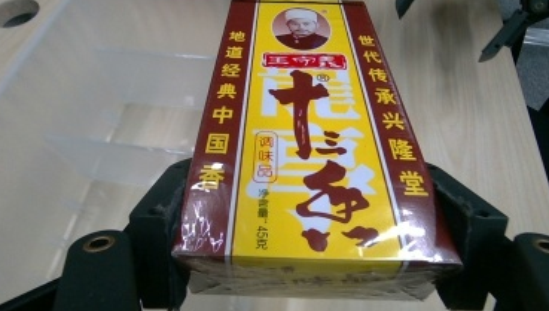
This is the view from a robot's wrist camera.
From where this photo was taken, how far away is the spot at pixel column 284, row 64 (cm)? Return JSON. Answer: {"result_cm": 9.6}
Which sits in front relative to the camera, the tray at column 69, row 101 or the box at column 307, row 146? Return JSON. Answer: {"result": "box"}
distance camera the spot at pixel column 103, row 137
Measure in cm. Return JSON. Answer: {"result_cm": 25.5}
Which object lies further away from the lens, the spot at pixel column 342, row 101 or the spot at pixel column 445, row 261? Return JSON. Answer: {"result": "spot at pixel column 342, row 101"}
What's the straight distance from the spot at pixel column 445, row 261 over to the spot at pixel column 40, row 106 (cm)? Return JSON. Answer: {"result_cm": 22.4}
Estimate the distance between the camera and the spot at pixel column 180, row 217. Measure in cm. Return JSON. Answer: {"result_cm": 6.6}
Please estimate how far the box at column 307, row 146 lies from the tray at column 69, row 101. Measure in cm. Return JSON. Answer: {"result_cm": 20.5}
please estimate depth for the spot at pixel column 441, row 66
Measure in cm. Return JSON. Answer: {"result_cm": 31.3}
